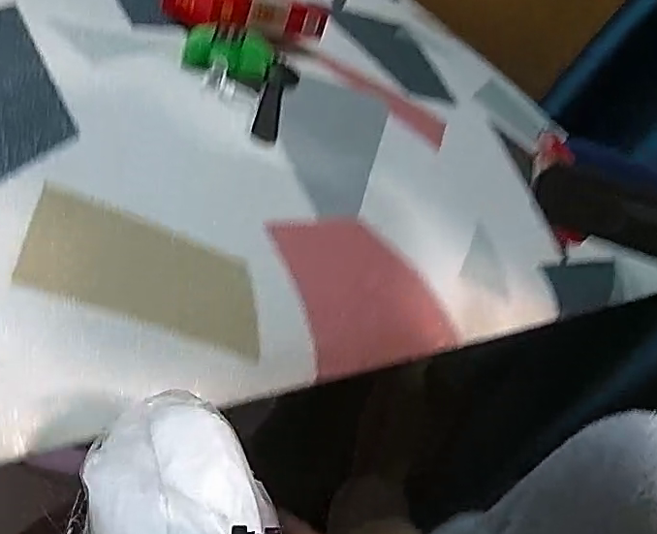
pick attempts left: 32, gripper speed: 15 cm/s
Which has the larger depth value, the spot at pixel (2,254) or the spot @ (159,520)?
the spot at pixel (2,254)
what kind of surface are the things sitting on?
a white tabletop with colored geometric shapes
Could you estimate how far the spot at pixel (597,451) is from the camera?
0.341m
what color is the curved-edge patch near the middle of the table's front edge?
it's a pinkish red.
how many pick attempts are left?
there are 32 pick attempts left.
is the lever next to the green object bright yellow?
no, it's black
